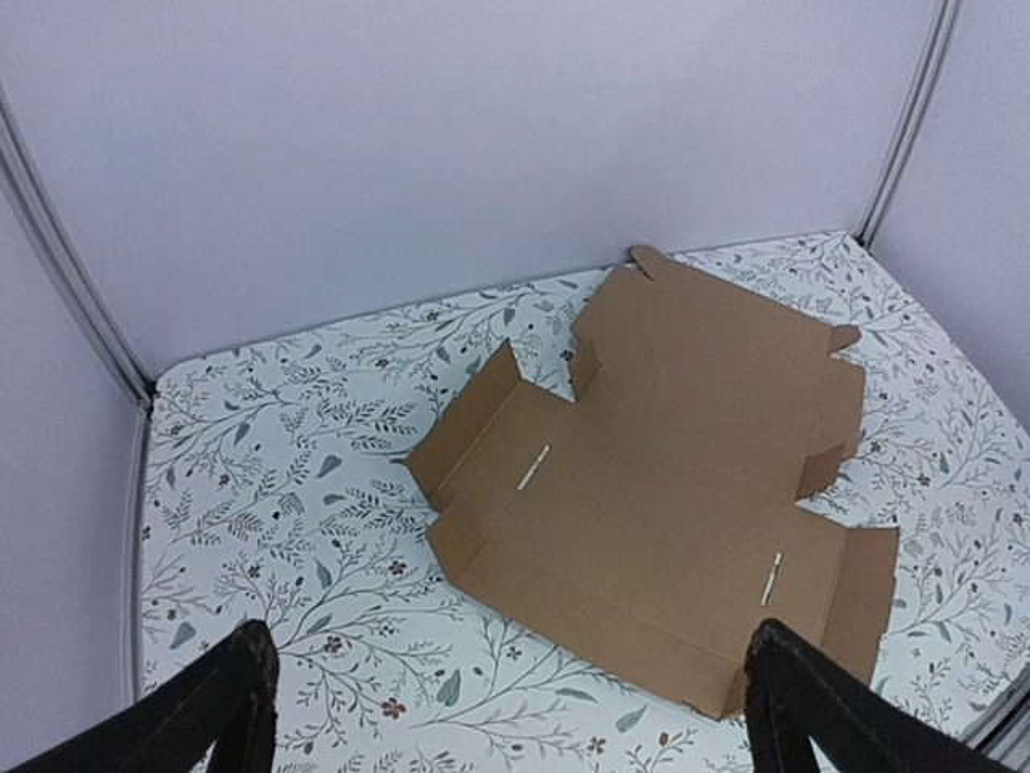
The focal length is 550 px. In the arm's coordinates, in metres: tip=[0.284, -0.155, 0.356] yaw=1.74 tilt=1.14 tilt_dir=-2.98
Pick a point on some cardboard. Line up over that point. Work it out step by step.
Cardboard: pixel (623, 519)
Where the gripper would land: (501, 743)
Error right in the picture ≈ 0.113 m
Error up in the picture ≈ 0.202 m
Picture right, in the arm's axes = (cos(yaw), sin(yaw)) = (cos(1.74), sin(1.74)) = (-0.168, 0.986)
Picture up, in the arm's axes = (-sin(yaw), cos(yaw)) = (-0.986, -0.168)
Move = error right × picture right + error up × picture up = 0.113 × (-0.168, 0.986) + 0.202 × (-0.986, -0.168) = (-0.218, 0.077) m
New position = tip + move = (0.284, -0.155) + (-0.218, 0.077) = (0.066, -0.078) m
Distance to move = √((-0.218)² + 0.077²) = 0.231 m
Already lined up (within 0.02 m)? 0.231 ≥ 0.02, so no
